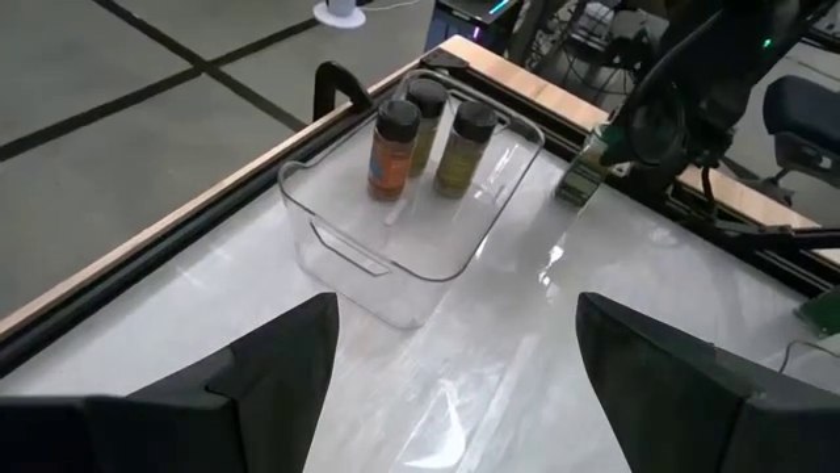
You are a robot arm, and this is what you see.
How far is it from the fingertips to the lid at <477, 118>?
36.4 centimeters
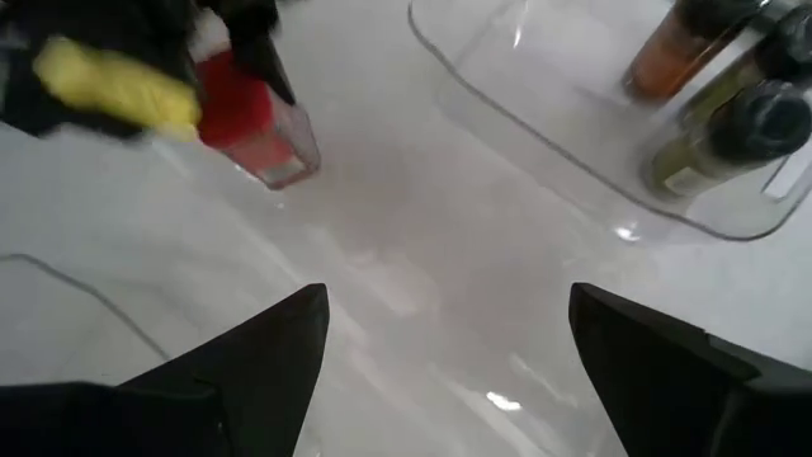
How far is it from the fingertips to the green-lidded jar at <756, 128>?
22.6 centimeters
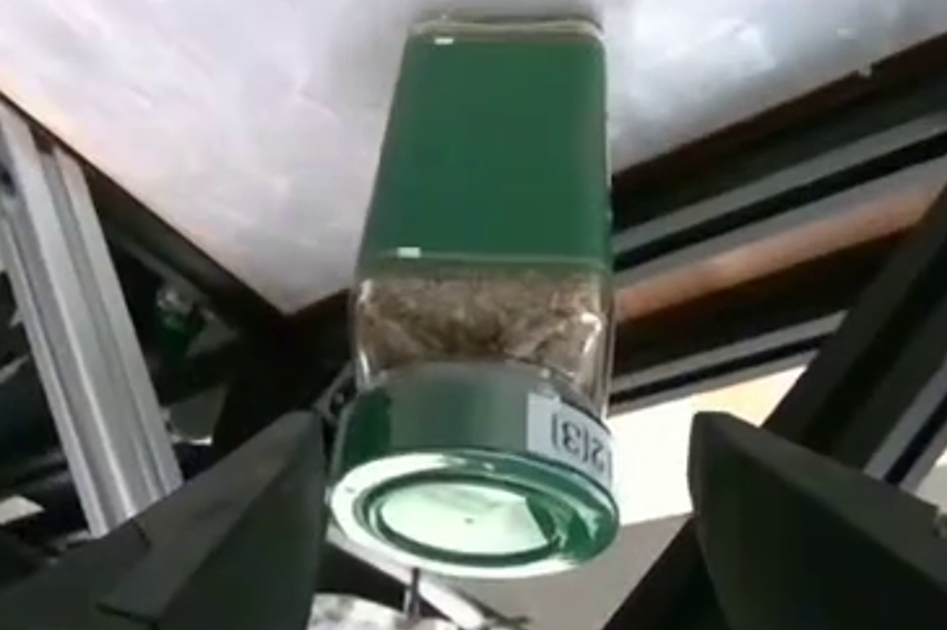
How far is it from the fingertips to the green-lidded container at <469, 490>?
1.5 centimeters
